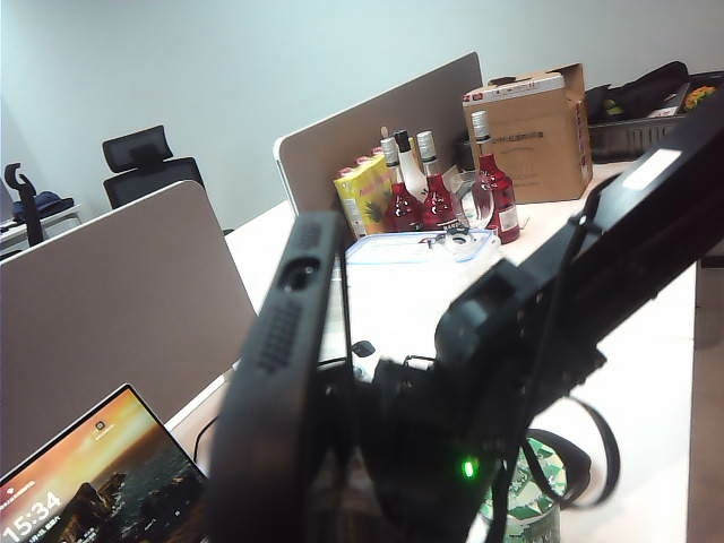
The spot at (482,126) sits 1.07m from the camera.
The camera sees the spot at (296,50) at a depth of 2.56m.
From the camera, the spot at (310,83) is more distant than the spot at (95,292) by 1.91m.
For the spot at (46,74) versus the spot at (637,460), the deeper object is the spot at (46,74).
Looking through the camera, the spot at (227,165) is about 3.22m away.
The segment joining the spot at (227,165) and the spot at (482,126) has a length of 2.46m.
